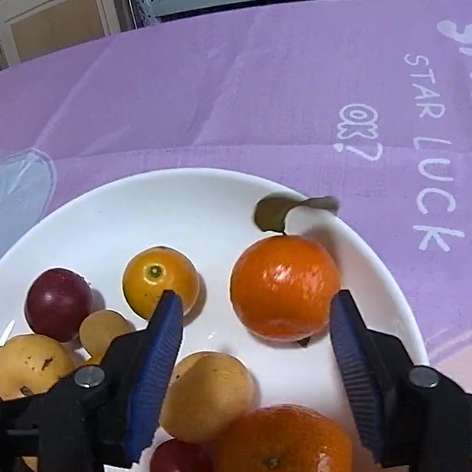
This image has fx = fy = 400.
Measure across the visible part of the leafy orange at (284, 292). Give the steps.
Real size ≈ 4.5 cm
Edges: (282, 341), (287, 235)
Apparent size = √((287 - 282)² + (341 - 235)²) = 106 px
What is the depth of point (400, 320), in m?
0.14
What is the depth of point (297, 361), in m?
0.17
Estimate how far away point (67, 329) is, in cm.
18.0
